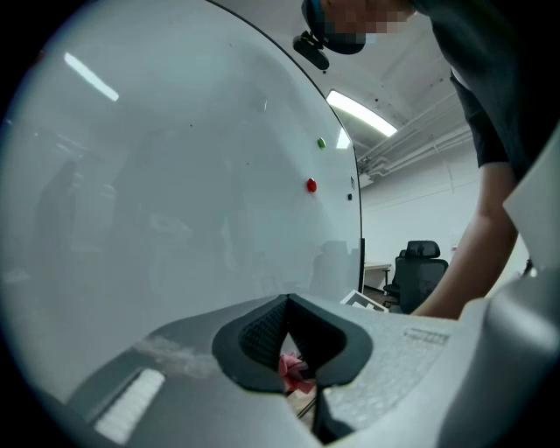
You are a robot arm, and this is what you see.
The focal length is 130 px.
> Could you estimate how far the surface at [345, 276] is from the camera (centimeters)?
43.6
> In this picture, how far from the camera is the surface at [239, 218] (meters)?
0.158
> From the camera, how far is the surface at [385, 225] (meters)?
2.648
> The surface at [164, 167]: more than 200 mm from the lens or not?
Nope
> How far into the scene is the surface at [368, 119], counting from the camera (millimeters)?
1332
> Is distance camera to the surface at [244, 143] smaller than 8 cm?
Nope
